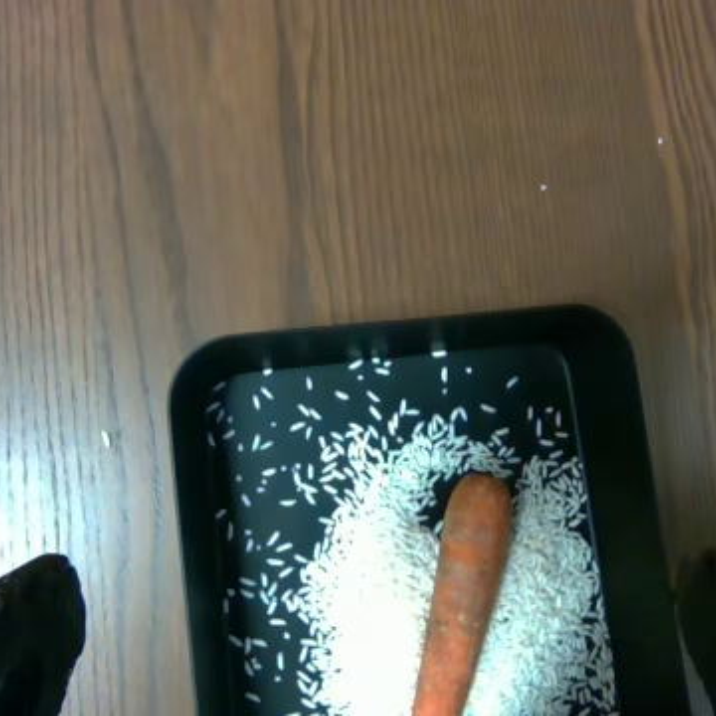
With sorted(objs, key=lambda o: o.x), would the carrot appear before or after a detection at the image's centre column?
after

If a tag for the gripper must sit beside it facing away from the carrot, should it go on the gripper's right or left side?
left

